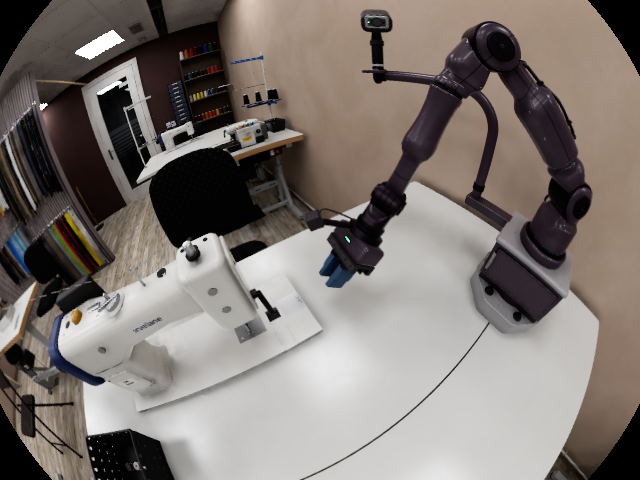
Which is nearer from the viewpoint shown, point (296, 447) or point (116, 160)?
point (296, 447)

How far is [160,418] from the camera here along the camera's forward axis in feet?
0.855

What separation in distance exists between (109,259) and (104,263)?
0.367 ft

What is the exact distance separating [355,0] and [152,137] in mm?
3887

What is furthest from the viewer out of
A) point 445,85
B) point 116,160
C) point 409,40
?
point 116,160

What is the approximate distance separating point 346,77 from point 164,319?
120.8cm

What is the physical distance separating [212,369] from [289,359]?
16.6 centimetres

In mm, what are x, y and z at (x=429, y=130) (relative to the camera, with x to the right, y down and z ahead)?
(143, -143, 234)

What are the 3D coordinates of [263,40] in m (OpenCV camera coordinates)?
(-0.510, -1.799, 1.318)

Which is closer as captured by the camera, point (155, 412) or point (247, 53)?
point (155, 412)

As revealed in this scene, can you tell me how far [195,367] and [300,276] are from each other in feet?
1.106

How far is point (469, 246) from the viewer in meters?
0.552

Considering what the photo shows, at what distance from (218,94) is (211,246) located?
4.122m

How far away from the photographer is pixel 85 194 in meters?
2.310

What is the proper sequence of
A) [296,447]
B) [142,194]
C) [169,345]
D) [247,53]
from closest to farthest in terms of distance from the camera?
[296,447], [169,345], [247,53], [142,194]

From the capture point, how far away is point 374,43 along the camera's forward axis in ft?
1.122

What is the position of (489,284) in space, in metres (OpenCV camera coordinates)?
(0.399, 0.105, 0.393)

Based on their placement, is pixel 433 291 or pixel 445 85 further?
pixel 433 291

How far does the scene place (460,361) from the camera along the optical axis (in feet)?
1.084

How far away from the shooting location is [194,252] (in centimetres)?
25.0

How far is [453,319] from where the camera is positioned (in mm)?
401

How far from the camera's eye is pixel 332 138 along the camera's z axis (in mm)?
1271

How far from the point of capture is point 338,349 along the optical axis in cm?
39.2
